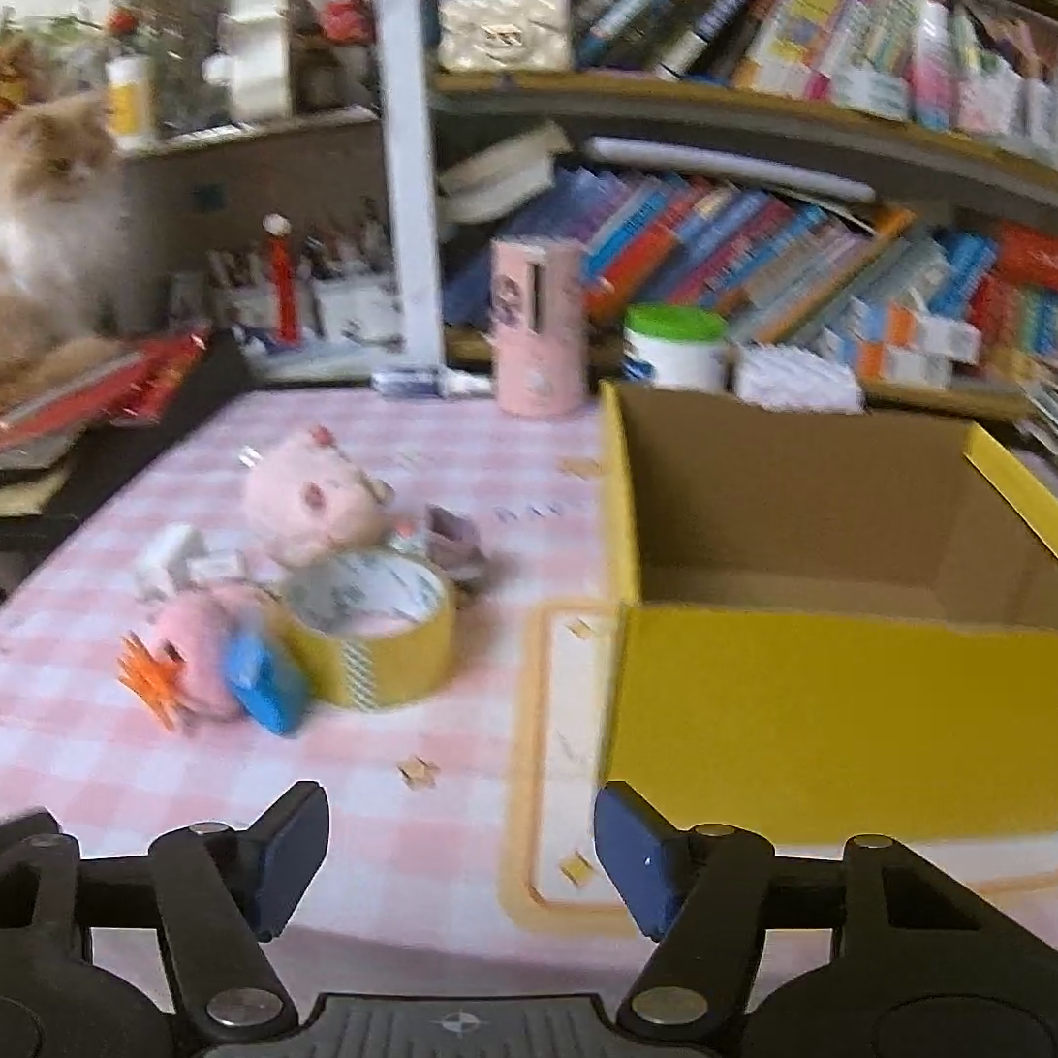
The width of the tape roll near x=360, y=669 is three inches.
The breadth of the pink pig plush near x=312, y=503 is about three inches.
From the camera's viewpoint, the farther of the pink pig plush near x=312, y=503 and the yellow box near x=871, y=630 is the pink pig plush.
